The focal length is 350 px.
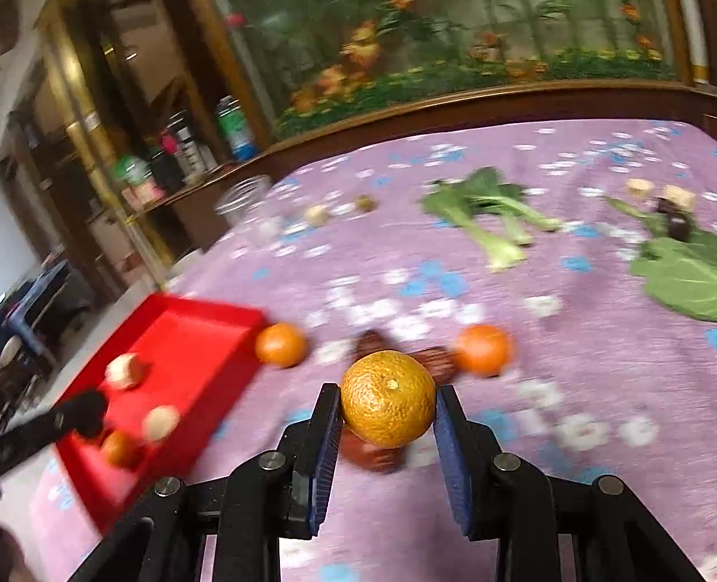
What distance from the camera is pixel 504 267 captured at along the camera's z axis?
0.869 ft

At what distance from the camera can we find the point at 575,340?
7.51 inches

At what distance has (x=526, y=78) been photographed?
0.988 meters

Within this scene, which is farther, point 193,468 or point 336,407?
point 193,468

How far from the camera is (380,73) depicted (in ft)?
3.856

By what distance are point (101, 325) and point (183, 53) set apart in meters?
2.676

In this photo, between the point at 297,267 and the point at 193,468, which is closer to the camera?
the point at 193,468

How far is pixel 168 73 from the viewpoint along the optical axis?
1.658 meters

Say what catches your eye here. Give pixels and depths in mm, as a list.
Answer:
- purple tablecloth (591, 394): 161 mm
- leafy greens (482, 217): 341 mm

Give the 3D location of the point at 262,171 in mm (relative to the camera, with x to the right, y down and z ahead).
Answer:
(-440, -546, 1504)

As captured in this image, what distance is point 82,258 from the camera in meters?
2.811

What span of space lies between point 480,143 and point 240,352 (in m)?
0.486

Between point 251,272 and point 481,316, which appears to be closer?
point 481,316

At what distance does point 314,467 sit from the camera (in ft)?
0.250

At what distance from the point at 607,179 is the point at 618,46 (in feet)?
3.605

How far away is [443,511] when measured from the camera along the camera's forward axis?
0.145m

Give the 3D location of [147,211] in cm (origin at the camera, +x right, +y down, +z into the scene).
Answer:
(-122.5, -46.0, 173.6)

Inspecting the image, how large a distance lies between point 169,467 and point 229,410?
69 millimetres
